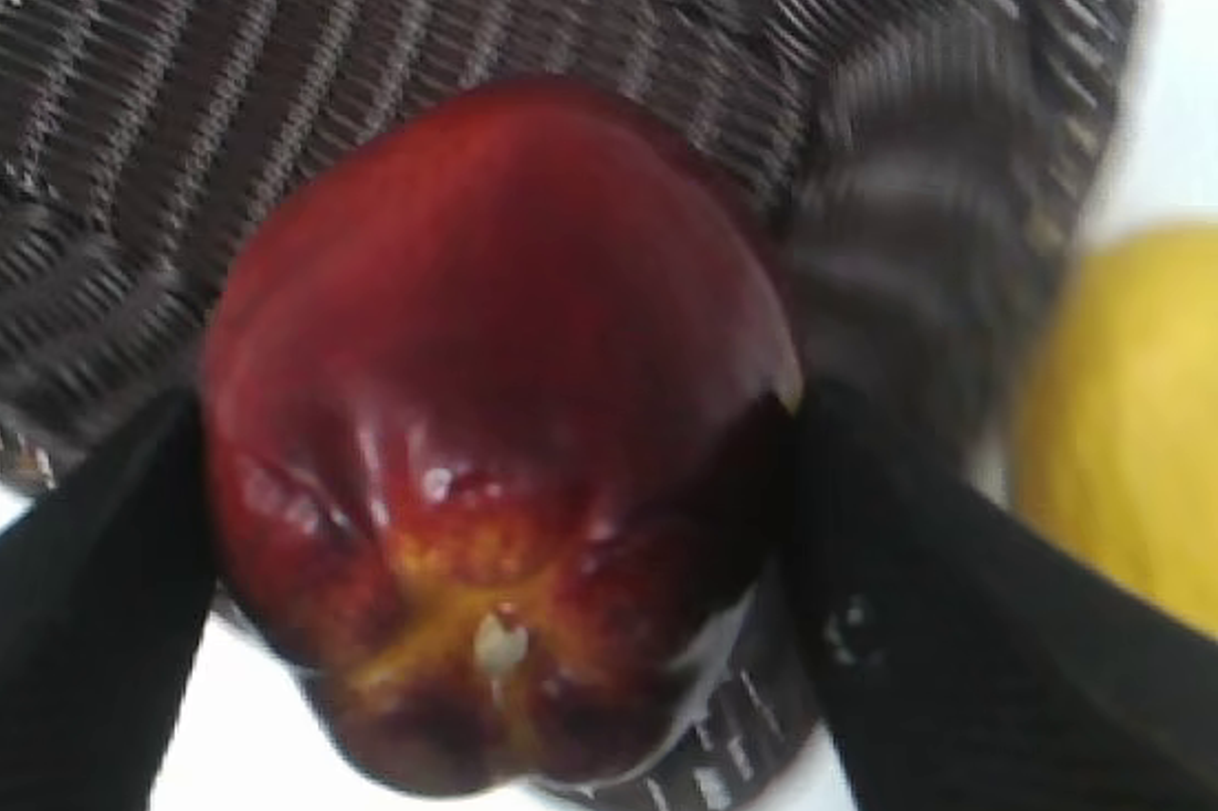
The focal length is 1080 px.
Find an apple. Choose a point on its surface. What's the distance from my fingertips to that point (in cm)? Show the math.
Where the fingertips would meet: at (505, 478), depth: about 12.1 cm
Apple: at (502, 374), depth: about 9.5 cm
Forward = object depth - fingertip depth = 9.5 - 12.1 = -2.6 cm
Right of the fingertips: about 0.0 cm
Down from the fingertips: about -1.5 cm
Total distance = sqrt(forward^2 + right^2 + down^2) = sqrt((-2.6)^2 + 0.0^2 + (-1.5)^2) = 3.0 cm
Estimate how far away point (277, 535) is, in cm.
9.7
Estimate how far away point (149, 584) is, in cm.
9.8
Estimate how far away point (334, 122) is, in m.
0.30
